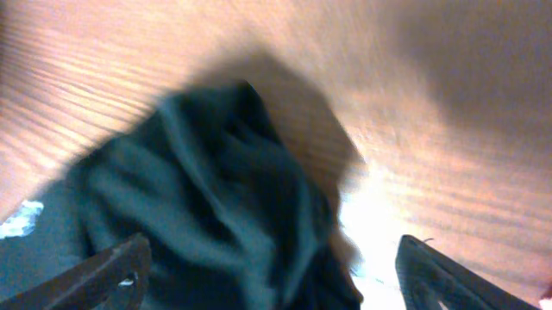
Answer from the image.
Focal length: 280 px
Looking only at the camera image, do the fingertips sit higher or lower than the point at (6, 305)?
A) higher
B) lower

A

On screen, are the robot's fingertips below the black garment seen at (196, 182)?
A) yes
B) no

A

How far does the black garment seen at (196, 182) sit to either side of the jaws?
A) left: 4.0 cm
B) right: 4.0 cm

A

